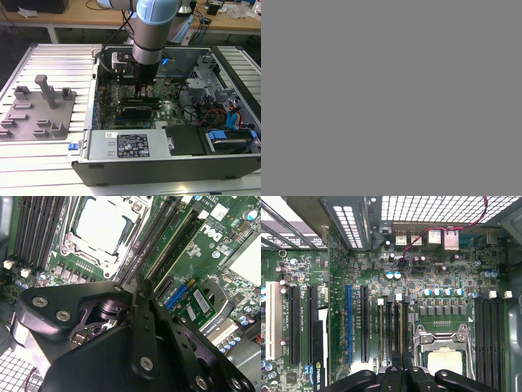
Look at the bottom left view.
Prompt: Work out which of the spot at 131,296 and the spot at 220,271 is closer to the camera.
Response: spot at 131,296

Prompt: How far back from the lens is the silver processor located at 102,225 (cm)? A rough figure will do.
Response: 16

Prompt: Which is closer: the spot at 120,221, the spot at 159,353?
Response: spot at 159,353

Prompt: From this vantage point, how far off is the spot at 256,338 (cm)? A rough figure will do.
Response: 20

